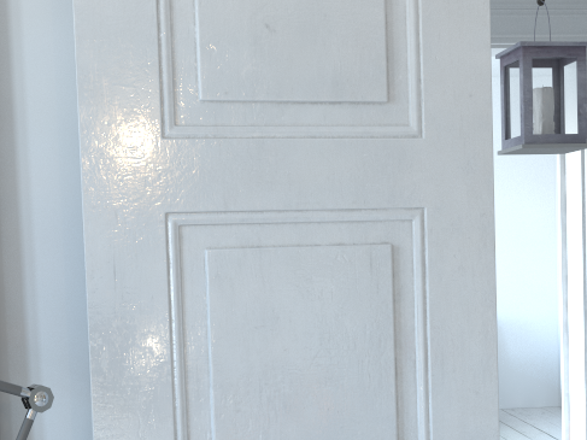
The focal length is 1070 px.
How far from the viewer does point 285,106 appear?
5.57ft

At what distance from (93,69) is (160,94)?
0.34 ft

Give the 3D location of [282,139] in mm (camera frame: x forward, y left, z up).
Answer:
(1686, 16, 125)

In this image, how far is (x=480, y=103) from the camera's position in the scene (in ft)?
5.80

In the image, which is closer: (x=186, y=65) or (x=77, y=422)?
(x=186, y=65)

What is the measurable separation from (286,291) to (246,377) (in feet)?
0.49

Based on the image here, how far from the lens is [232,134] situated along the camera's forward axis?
1670mm

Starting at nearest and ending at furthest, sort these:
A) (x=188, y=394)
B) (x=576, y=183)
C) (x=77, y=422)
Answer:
(x=188, y=394) < (x=77, y=422) < (x=576, y=183)

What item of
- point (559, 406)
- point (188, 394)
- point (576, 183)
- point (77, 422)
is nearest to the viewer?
point (188, 394)

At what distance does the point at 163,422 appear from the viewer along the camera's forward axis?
1627 millimetres

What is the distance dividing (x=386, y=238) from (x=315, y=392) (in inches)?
10.8

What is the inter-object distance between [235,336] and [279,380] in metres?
0.10

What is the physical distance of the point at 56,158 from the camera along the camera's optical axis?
5.86 feet

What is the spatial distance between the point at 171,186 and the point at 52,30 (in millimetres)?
359

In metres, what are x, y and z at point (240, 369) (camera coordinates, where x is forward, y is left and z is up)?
(1.66, 0.08, -0.23)

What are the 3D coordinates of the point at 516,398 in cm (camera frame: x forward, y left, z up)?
(897, -191, -152)

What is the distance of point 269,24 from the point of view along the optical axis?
5.54ft

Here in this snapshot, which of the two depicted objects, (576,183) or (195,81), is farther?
(576,183)

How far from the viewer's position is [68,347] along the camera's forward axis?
1.78m

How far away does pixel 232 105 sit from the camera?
168 cm

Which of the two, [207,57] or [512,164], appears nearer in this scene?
[207,57]

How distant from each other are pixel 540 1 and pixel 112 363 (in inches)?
87.1

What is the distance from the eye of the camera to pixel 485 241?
5.78ft
